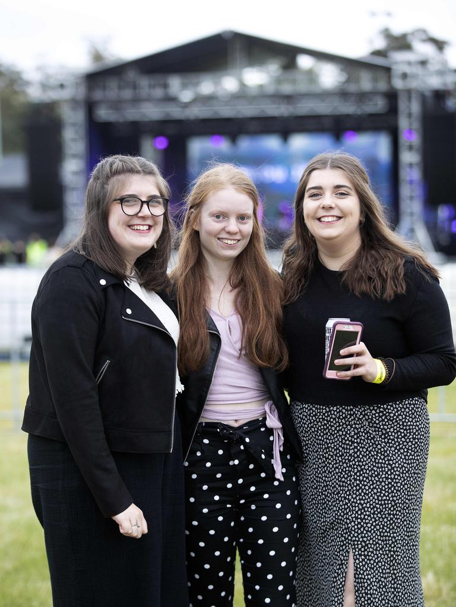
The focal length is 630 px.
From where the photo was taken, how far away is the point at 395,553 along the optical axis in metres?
2.20

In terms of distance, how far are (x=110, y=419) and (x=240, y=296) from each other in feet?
2.44

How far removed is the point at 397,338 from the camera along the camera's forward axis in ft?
7.32

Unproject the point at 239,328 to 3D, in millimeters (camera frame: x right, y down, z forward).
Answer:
(43, 94, 2338)

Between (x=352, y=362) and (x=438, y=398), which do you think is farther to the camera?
(x=438, y=398)

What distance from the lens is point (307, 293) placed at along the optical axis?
2.37 m

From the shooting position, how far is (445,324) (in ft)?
7.28

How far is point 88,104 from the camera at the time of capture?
14.5m

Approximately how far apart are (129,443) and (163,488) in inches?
10.4

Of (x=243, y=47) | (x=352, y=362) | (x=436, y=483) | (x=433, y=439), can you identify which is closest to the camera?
(x=352, y=362)

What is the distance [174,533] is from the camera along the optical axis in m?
2.11

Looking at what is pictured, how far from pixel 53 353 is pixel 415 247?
4.50ft

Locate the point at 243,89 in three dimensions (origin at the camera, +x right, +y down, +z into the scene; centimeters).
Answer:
(34, -467, 1370)

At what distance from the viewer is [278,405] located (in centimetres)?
229

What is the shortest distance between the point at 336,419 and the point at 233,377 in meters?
0.40

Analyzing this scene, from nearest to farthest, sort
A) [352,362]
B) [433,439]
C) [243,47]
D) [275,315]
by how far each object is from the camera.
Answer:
[352,362] → [275,315] → [433,439] → [243,47]

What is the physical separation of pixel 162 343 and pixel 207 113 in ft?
41.7

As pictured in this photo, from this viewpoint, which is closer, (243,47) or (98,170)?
(98,170)

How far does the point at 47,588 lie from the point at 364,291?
229 cm

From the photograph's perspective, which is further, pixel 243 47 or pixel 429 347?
pixel 243 47

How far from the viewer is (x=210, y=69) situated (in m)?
15.2

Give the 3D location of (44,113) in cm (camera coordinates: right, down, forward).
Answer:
(-541, -561, 1856)

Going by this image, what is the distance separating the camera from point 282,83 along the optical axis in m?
13.7
